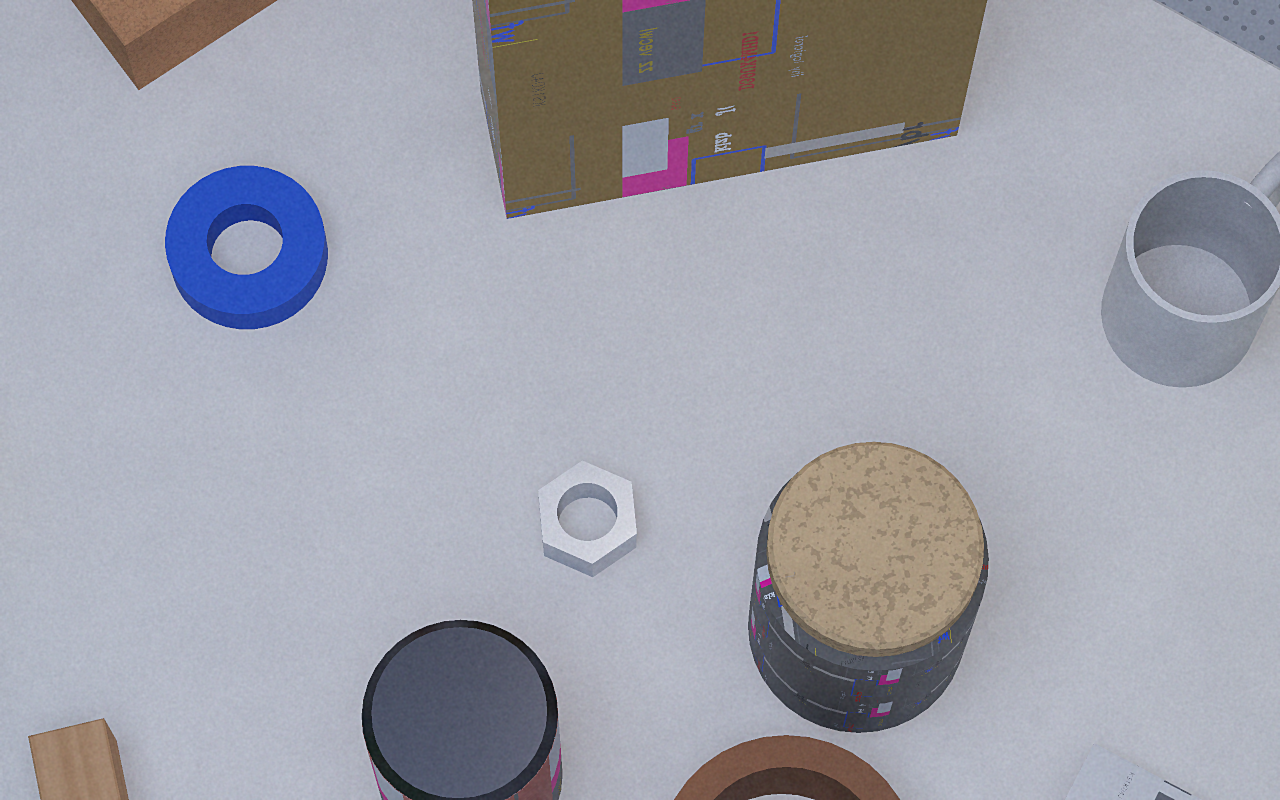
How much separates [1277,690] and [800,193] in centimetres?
29.1

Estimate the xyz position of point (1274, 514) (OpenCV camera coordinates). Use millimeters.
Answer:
(263, 48, 1486)

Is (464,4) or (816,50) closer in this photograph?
(816,50)

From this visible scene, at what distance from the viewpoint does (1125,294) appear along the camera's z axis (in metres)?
1.46

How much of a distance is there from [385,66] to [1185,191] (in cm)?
34.9

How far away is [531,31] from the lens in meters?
1.35

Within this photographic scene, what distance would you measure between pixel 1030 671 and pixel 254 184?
384mm

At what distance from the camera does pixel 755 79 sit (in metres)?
1.44

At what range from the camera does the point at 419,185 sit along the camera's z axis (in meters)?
1.53

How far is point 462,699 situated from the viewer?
134.6 cm

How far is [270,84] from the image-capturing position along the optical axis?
5.077ft

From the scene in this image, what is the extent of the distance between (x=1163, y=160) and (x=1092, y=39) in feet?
0.21

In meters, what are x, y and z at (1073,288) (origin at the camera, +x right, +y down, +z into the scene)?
(0.184, -0.047, 1.518)

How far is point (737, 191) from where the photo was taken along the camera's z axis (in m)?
1.53

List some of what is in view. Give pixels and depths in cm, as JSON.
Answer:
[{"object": "can", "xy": [462, 717], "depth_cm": 134.4}]

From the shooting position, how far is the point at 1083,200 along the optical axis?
60.30 inches

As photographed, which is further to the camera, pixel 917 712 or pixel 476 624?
pixel 917 712

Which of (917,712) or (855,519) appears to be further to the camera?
(917,712)
